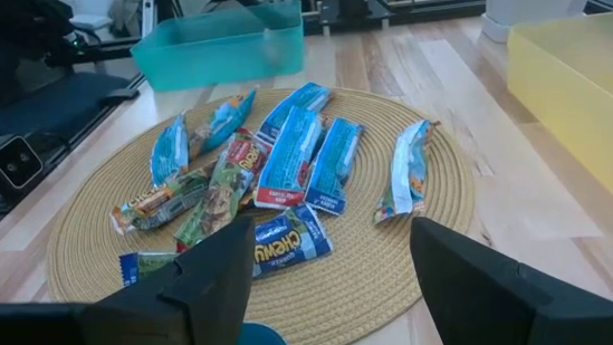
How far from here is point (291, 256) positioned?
0.238m

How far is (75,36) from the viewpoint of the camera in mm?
768

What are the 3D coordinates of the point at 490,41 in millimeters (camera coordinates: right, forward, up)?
(277, 545, 196)

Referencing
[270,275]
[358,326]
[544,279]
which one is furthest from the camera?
[270,275]

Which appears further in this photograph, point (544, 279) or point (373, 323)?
point (373, 323)

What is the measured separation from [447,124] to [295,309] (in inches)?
9.86

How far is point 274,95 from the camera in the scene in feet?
1.563

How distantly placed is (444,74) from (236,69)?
29.3cm

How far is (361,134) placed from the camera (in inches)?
14.56

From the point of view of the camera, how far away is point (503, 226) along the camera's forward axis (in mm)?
254

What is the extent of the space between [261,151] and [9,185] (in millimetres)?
291

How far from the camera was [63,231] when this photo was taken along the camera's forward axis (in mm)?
313

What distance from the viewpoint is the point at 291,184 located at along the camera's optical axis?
0.891 feet

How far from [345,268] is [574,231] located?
0.508 ft

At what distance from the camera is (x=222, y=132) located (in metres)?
0.390

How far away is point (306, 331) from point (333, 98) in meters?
0.301

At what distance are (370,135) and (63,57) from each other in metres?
0.727

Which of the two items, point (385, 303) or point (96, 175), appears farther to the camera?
point (96, 175)

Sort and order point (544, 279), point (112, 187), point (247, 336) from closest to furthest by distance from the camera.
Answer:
point (544, 279)
point (247, 336)
point (112, 187)

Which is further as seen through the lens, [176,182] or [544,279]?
[176,182]

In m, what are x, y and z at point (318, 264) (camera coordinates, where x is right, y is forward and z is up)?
(0.008, 0.243, -0.061)

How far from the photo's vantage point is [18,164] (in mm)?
391

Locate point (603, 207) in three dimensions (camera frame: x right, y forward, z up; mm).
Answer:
(210, 260, -24)
